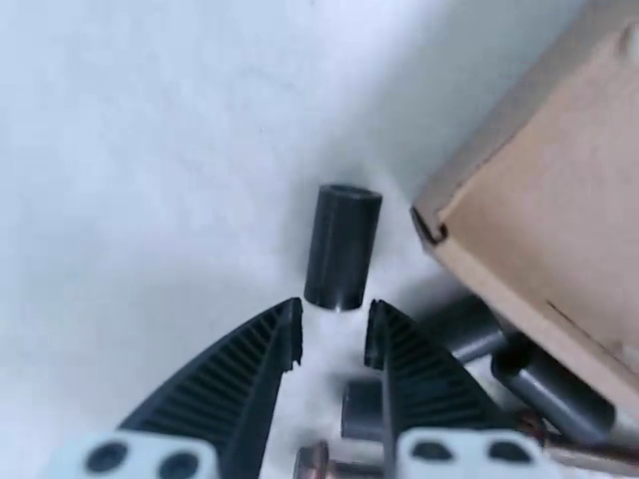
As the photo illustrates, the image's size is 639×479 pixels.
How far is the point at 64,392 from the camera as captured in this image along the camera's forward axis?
16.4 cm

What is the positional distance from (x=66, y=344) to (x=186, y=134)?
8.7cm

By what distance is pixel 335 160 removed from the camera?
13.9 cm

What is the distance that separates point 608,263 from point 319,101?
0.335ft

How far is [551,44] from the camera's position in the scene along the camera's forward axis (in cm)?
12.8

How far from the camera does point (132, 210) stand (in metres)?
0.15

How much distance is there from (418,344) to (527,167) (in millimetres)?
65

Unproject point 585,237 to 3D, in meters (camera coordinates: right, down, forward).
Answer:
(0.078, -0.001, 0.138)

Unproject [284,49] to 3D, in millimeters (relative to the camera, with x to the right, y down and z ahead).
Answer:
(-13, -56, 133)

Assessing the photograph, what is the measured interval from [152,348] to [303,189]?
0.256ft

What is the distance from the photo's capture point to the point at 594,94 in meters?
0.13

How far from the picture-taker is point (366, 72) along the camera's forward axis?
0.13 metres

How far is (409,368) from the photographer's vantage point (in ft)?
0.32

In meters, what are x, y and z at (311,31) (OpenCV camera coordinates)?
(-0.005, -0.061, 0.131)

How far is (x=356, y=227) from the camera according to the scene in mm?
127

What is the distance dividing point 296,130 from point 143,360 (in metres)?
0.10

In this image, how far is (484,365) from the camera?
152mm

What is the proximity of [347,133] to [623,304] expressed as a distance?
10.2 cm
